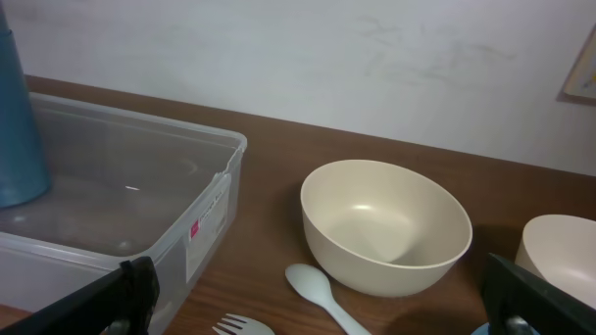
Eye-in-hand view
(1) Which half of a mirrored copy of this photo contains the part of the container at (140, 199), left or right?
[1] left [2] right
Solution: 2
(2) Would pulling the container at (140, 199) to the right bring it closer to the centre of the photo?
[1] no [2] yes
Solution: 2
